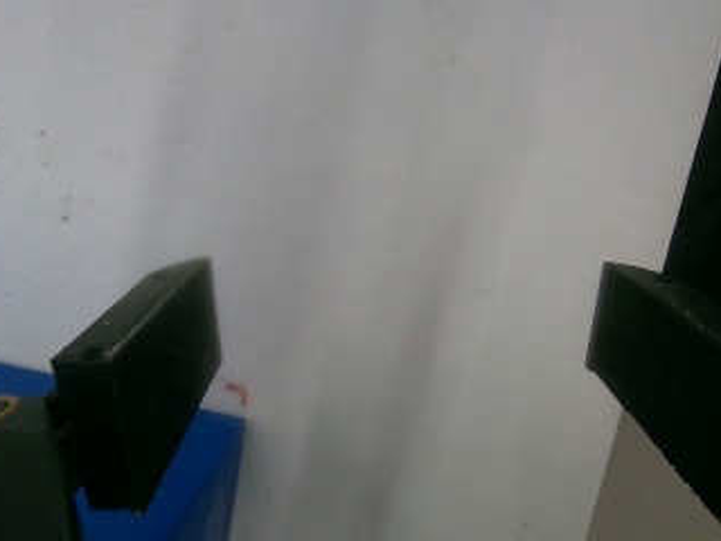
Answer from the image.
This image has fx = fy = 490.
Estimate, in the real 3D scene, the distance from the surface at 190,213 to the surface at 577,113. roughly 14.4 cm
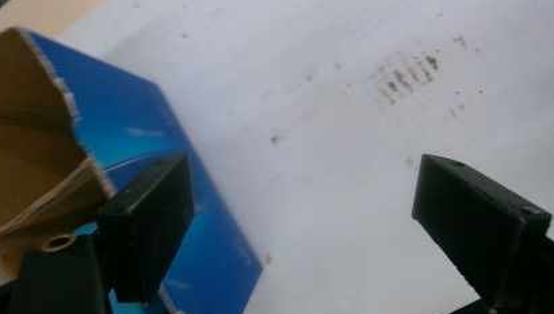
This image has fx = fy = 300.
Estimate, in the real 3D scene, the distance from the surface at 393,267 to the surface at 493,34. roughly 25.8 cm
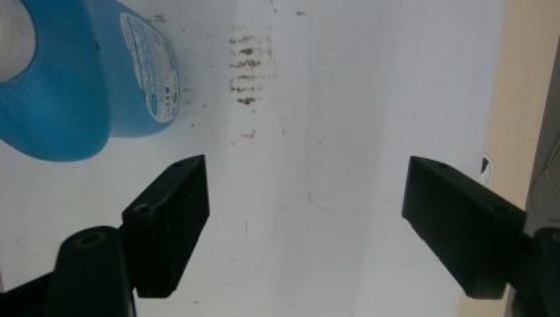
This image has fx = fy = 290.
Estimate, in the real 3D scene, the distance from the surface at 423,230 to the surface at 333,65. roughly 21.7 cm
